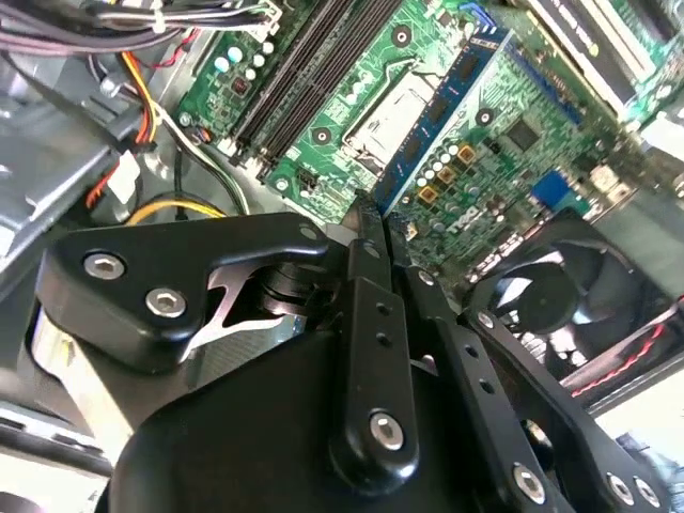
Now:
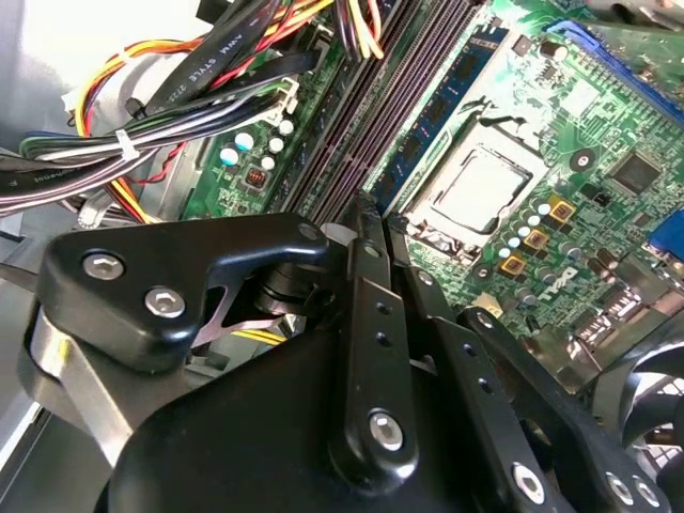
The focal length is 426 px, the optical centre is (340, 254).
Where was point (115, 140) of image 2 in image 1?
[152, 13]
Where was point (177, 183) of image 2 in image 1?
[176, 84]
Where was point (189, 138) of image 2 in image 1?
[201, 26]
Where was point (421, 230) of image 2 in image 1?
[360, 153]
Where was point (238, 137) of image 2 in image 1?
[231, 50]
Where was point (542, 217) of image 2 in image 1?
[452, 157]
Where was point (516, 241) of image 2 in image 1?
[431, 173]
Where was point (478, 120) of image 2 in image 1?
[410, 70]
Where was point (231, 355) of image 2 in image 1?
hidden
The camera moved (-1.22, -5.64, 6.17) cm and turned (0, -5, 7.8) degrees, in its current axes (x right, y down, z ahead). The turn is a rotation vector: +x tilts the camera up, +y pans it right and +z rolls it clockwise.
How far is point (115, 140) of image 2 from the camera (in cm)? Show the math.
In image 1: (152, 13)
Lens distortion: small
Corrected for the turn = (152, 13) rotated by (0, 5, -7.8) degrees = (165, 46)
Disparity in y = 46 − 140 = -94 px
Pixels from centre = 46 − 254 = -208 px
Depth = (focal length × move down − pixels from centre × move ahead) / disparity = (426 × (-5.64) − (-208) × 6.17) / (-94) = (-2402.64 − (-1283.36)) / (-94) = -1119.28 / (-94) = 11.9 cm
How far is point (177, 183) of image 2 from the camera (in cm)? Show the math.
In image 1: (176, 84)
Lens distortion: small
Corrected for the turn = (176, 84) rotated by (0, 5, -7.8) degrees = (197, 110)
Disparity in y = 110 − 183 = -73 px
Pixels from centre = 110 − 254 = -144 px
Depth = (focal length × move down − pixels from centre × move ahead) / disparity = (426 × (-5.64) − (-144) × 6.17) / (-73) = (-2402.64 − (-888.48)) / (-73) = -1514.16 / (-73) = 20.7 cm
